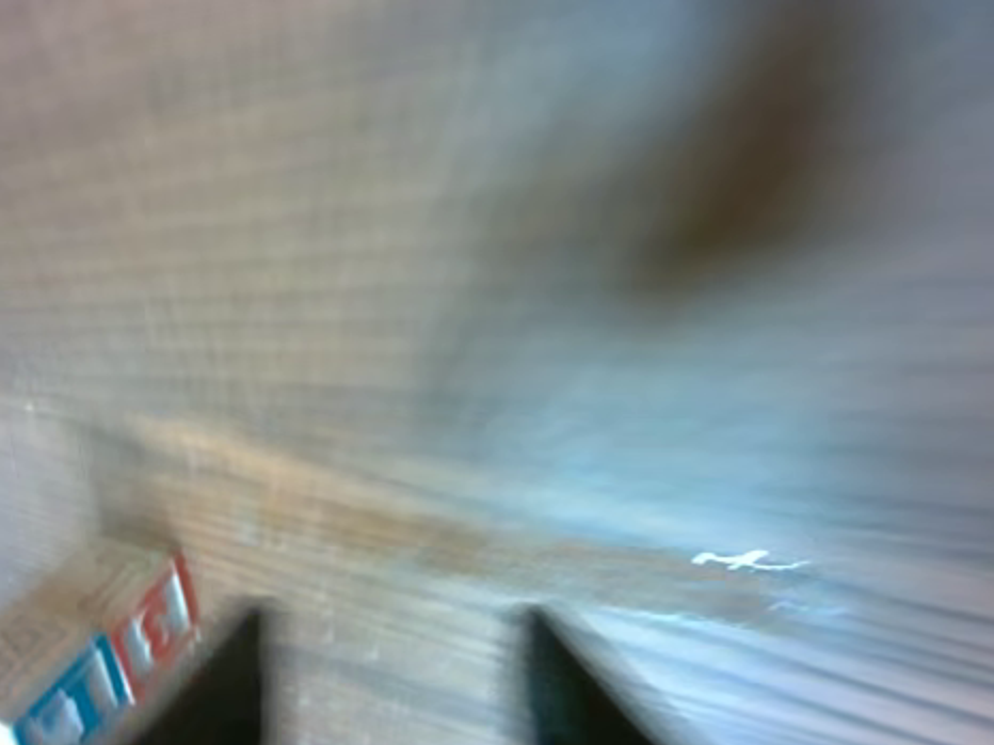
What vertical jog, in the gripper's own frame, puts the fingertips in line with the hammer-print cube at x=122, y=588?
Down: 2.3 in

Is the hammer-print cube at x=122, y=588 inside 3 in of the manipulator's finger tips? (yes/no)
No

